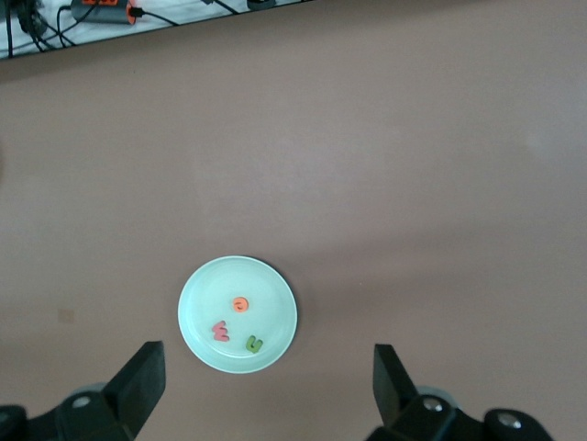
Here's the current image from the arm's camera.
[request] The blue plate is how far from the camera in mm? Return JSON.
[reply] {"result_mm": 607}
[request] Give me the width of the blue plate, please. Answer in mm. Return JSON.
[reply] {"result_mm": 199}
